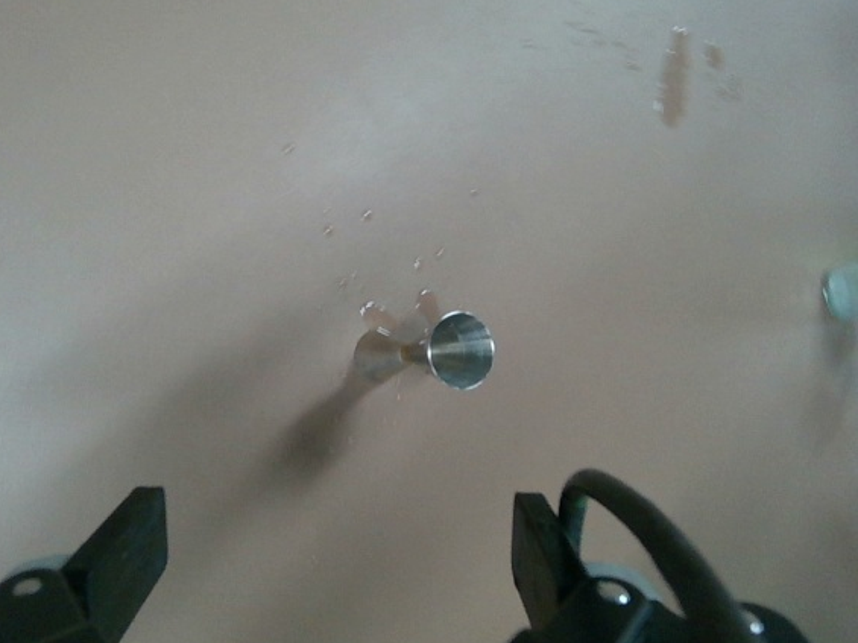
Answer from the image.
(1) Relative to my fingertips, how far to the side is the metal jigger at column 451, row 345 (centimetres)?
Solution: Right: 5.8 centimeters.
